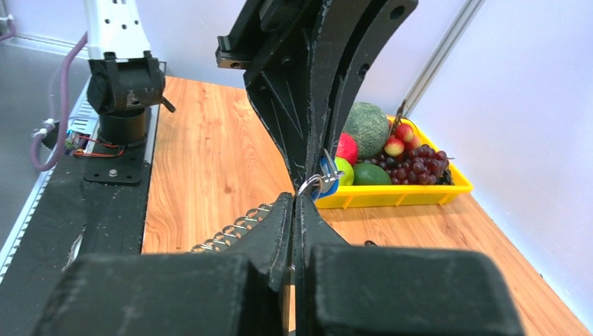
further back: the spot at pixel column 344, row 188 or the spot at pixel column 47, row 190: the spot at pixel column 344, row 188
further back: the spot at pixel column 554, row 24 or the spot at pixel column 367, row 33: the spot at pixel column 554, row 24
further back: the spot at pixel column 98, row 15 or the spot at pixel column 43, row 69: the spot at pixel column 43, row 69
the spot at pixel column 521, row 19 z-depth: 674 mm
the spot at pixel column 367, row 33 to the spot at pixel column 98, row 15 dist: 359 mm
